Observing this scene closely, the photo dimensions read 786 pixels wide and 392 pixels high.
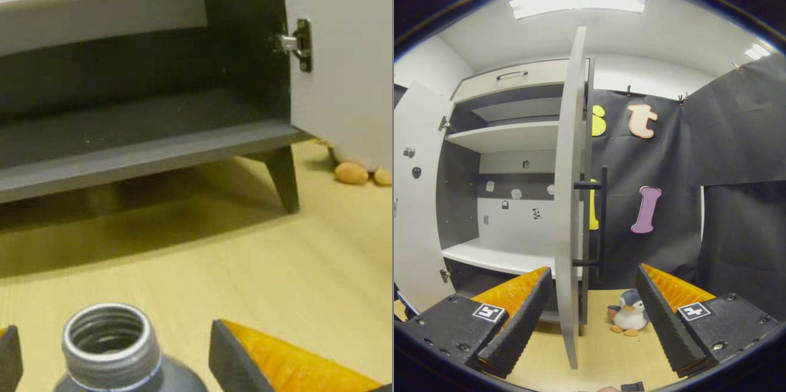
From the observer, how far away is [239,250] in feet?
1.312

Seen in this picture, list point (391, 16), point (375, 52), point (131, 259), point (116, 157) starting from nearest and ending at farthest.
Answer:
point (391, 16), point (375, 52), point (116, 157), point (131, 259)

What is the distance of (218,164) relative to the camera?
22.58 inches

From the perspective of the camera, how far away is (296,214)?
450 millimetres

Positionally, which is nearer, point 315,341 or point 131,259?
point 315,341

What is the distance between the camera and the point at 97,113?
47.3 centimetres

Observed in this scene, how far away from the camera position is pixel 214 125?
39.9cm

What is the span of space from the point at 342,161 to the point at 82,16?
0.439 m

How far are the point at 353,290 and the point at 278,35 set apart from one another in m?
0.290

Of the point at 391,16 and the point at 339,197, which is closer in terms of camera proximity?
the point at 391,16

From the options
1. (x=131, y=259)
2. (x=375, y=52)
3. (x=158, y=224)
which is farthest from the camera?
(x=158, y=224)

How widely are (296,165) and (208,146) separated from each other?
246 mm

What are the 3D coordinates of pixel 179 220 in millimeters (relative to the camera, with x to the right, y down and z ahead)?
(-19, 34, 455)

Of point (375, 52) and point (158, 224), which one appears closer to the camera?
point (375, 52)

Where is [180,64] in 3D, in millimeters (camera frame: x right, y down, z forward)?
(-18, -230, 550)

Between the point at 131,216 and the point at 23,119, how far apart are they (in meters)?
0.220

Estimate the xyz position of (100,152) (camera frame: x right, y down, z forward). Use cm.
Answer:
(-9.2, -4.8, 35.4)

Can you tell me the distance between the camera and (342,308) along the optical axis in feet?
1.029

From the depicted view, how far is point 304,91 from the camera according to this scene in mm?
346

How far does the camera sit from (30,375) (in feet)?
0.848

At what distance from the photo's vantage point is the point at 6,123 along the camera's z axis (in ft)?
1.546

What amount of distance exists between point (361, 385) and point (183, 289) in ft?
0.885

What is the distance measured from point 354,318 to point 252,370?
9.33 inches
